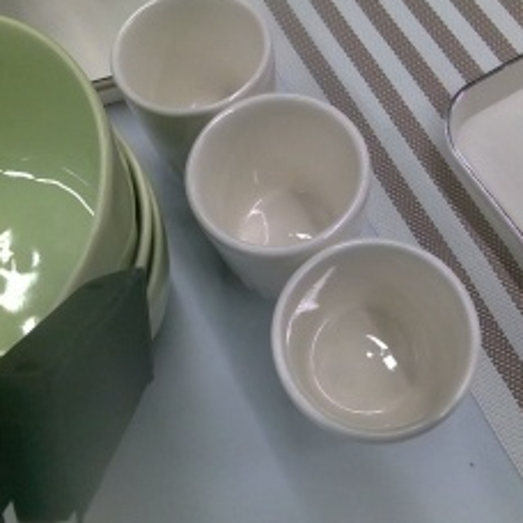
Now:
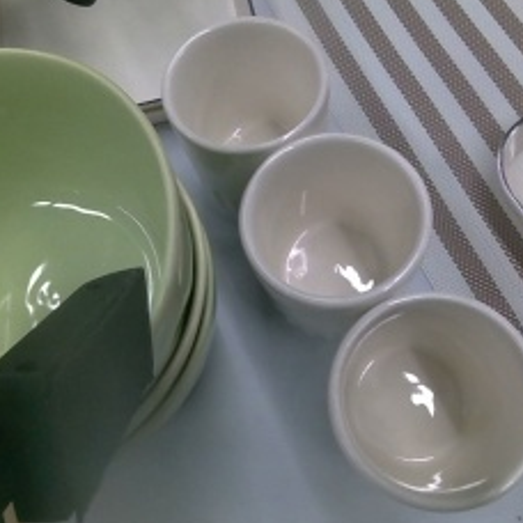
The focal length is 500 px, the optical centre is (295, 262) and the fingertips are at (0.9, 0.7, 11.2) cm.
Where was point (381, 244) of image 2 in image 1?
[329, 201]
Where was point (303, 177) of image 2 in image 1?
[250, 138]
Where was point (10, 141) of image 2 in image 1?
out of view
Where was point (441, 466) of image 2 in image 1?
[394, 415]
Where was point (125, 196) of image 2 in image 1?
[74, 159]
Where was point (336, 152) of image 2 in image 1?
[278, 111]
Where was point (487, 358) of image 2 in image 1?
[429, 303]
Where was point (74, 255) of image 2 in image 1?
[28, 222]
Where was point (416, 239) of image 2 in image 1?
[356, 185]
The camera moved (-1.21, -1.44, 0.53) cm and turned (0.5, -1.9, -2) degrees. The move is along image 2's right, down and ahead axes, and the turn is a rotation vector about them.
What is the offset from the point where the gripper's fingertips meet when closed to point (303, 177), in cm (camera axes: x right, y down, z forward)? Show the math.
In image 1: (250, 138)
Lens distortion: small
Without the rotation = (250, 138) rotated by (-0.5, 1.9, 2) degrees = (271, 142)
Disparity in y = 142 - 177 = -35 px
Pixels from centre = 142 - 262 = -120 px
Depth = (focal length * move down - pixels from centre * move ahead) / disparity = (500 * (-1.44) - (-120) * 0.53) / (-35) = (-720 - (-63.6)) / (-35) = -656.4 / (-35) = 18.8 cm
Right of the camera = (x - centre x) * depth / focal length = (303 - 295) * 18.8 / 500 = 0.3 cm
Down from the camera = (y - centre y) * depth / focal length = (177 - 262) * 18.8 / 500 = -3.2 cm
From the fingertips = (right, down, depth) - fingertips = (0.3, -3.2, 18.8) - (0.9, 0.7, 11.2) = (-0.6, -3.9, 7.6) cm
Between the fingers? no
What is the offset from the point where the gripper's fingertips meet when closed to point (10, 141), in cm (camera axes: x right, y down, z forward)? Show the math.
In image 1: out of view, so can't triangulate
Depth ~ 17.1 cm
Right of the camera = (x - centre x) * depth / focal length = (10 - 295) * 17.1 / 500 = -9.7 cm
Down from the camera = (y - centre y) * depth / focal length = (141 - 262) * 17.1 / 500 = -4.1 cm
From the fingertips = (right, down, depth) - fingertips = (-9.7, -4.1, 17.1) - (0.9, 0.7, 11.2) = (-10.6, -4.8, 5.9) cm
Between the fingers? no
